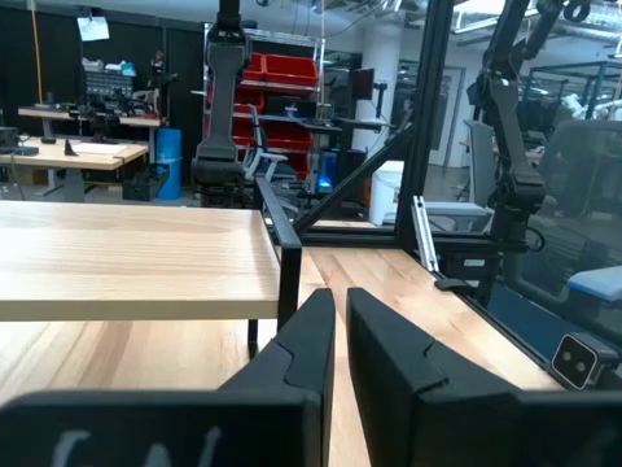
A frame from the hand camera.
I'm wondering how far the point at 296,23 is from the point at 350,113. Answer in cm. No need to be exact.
roughly 114 cm
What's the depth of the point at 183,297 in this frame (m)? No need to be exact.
roughly 0.22 m
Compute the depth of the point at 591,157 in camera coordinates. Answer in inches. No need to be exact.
roughly 50 in
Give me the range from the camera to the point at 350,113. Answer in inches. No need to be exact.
roughly 164 in
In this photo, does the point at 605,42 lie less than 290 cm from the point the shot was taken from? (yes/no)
no
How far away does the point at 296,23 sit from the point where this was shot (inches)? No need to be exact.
roughly 171 in
